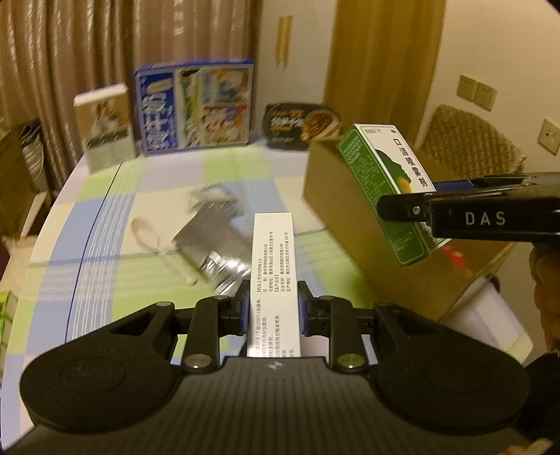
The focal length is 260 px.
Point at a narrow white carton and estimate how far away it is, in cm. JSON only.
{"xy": [273, 335], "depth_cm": 11.9}
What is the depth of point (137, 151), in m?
0.60
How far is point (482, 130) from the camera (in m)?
0.64
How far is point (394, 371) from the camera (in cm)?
5.2
